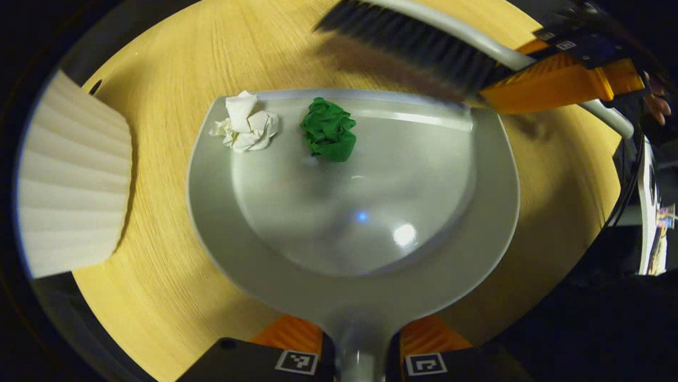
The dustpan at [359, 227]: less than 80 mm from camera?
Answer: No.
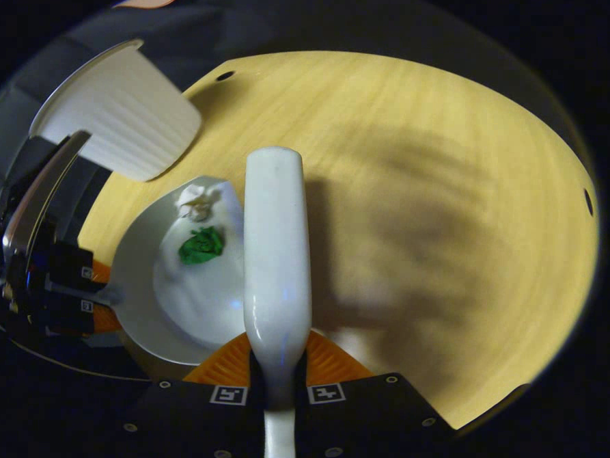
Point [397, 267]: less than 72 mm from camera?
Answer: No.
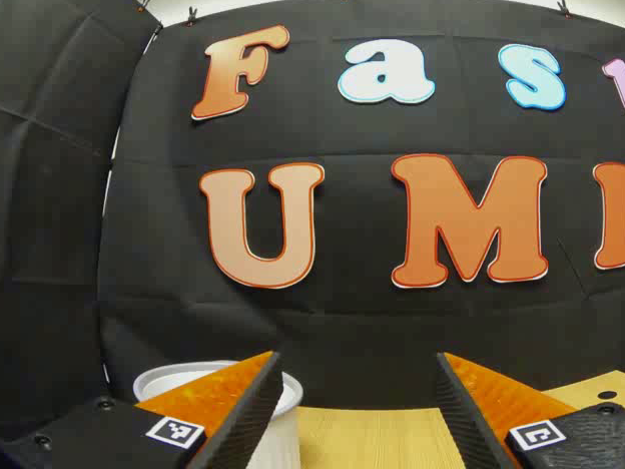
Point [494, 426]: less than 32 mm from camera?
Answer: No.
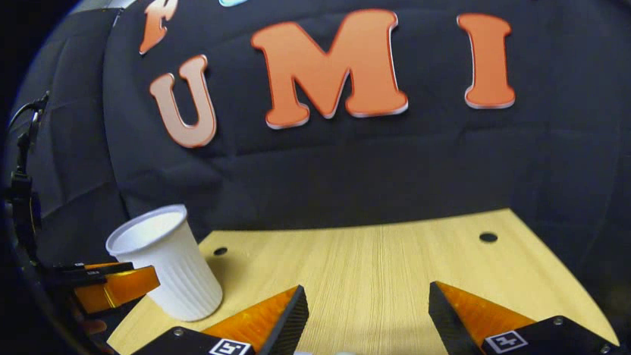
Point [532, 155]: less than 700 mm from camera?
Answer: Yes.
